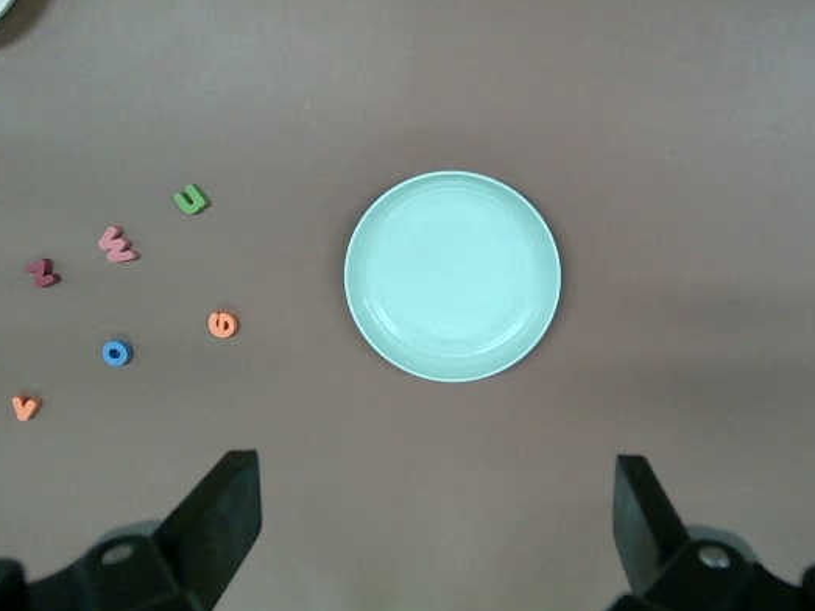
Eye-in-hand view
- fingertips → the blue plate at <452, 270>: 16.2 inches
